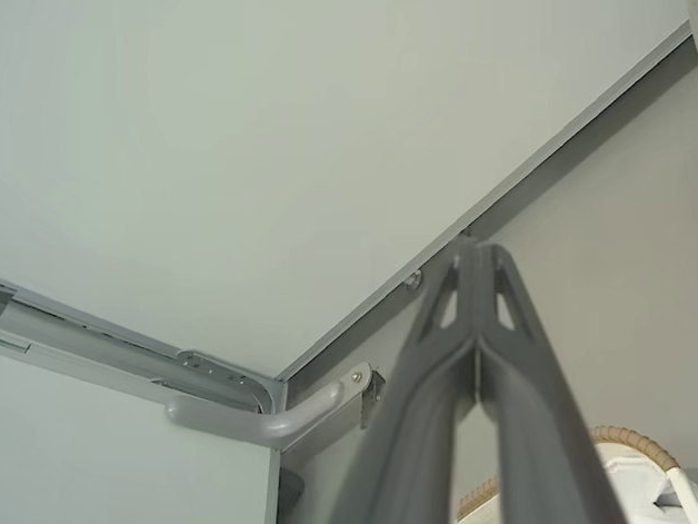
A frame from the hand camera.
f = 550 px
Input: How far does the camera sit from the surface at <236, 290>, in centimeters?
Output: Around 83.9 centimeters.
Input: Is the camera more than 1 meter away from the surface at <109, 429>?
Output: Nope.
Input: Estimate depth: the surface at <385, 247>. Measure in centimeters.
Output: Around 79.0 centimeters.
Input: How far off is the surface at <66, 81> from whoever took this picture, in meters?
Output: Around 0.615 meters.
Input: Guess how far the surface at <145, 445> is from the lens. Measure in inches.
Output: Around 30.0 inches.
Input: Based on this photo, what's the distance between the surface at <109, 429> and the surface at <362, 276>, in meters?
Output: Around 0.368 meters.
